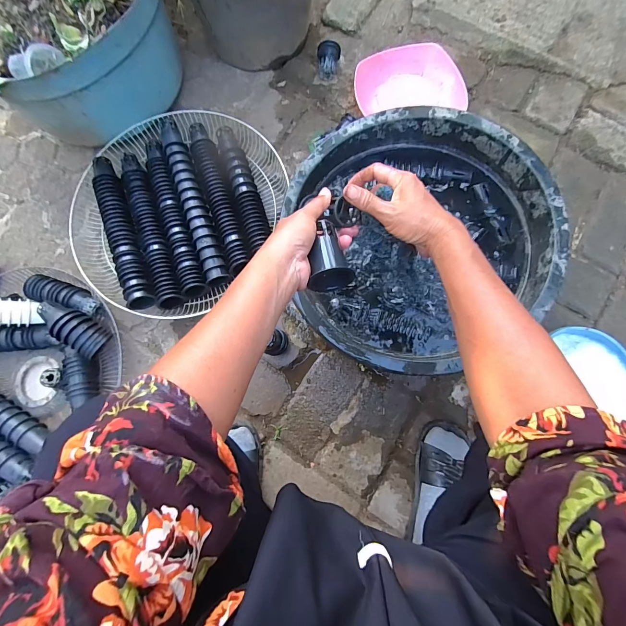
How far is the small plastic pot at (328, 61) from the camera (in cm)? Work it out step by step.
Opposite edges: (328, 39), (328, 79)
Actual span ≈ 9.1 cm
Span in the image = 79 - 39 = 40 px
Focal length ≈ 320 px
Depth = focal length × actual span / span in the image = 320 × 9.1 / 40 = 72.8 cm
